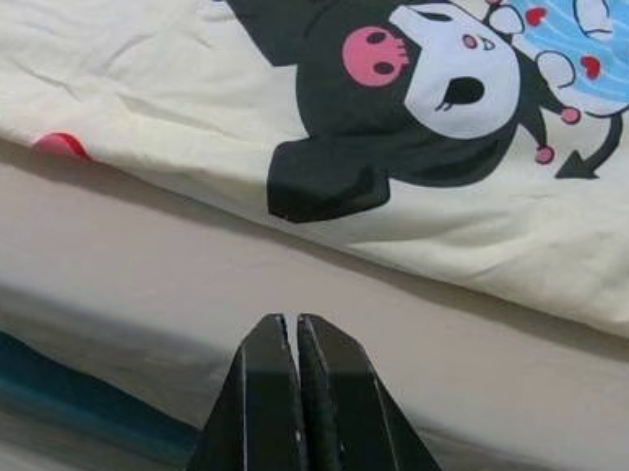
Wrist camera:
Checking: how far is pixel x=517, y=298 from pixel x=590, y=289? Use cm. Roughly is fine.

4 centimeters

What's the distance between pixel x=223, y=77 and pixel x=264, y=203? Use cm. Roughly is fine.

9 centimeters

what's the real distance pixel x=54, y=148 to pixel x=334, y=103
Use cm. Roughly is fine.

17 centimeters

